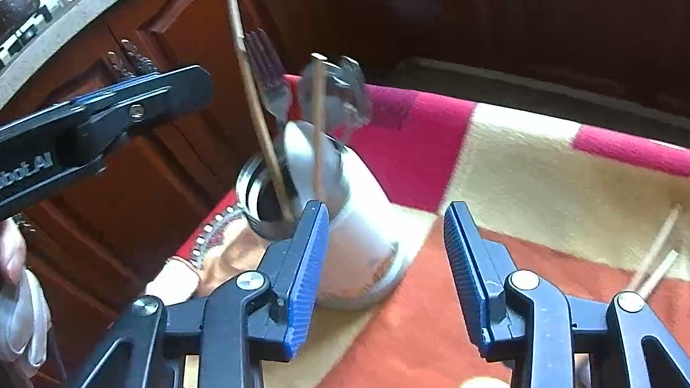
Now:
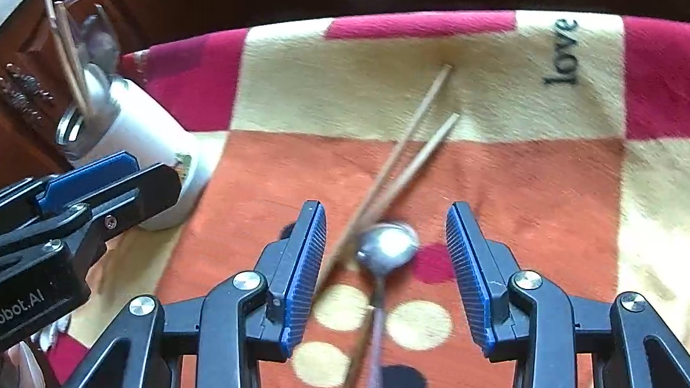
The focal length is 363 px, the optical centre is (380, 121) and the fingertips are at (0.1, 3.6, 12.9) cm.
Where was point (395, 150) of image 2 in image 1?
[628, 280]
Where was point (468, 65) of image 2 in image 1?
out of view
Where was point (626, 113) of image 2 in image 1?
out of view
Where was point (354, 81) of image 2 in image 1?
[593, 199]
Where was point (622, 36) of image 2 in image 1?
out of view
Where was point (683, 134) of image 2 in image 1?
out of view
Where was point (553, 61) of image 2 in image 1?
out of view
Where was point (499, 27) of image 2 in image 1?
out of view
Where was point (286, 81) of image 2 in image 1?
[519, 180]
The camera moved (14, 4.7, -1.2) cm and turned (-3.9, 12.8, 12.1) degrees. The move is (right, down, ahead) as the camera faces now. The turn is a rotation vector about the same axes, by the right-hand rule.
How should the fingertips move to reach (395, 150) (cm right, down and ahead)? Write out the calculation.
In image 1: (628, 280)
Lens distortion: too large to triangulate
Depth ≈ 24.8 cm
Right of the camera = (x − centre x) × depth / focal length = (395 − 380) × 24.8 / 363 = 1.0 cm
Down from the camera = (y − centre y) × depth / focal length = (150 − 121) × 24.8 / 363 = 2.0 cm
From the fingertips = (right, down, depth) − fingertips = (1.0, 2.0, 24.8) − (0.1, 3.6, 12.9) = (0.9, -1.6, 11.9) cm
Between the fingers? no
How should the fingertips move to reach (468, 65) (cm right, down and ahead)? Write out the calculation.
In image 1: out of view, so can't triangulate
Depth ≈ 26.4 cm
Right of the camera ≈ 6.6 cm
Down from the camera ≈ -4.1 cm
From the fingertips = (right, down, depth) − fingertips = (6.6, -4.1, 26.4) − (0.1, 3.6, 12.9) = (6.5, -7.7, 13.5) cm
Between the fingers? no
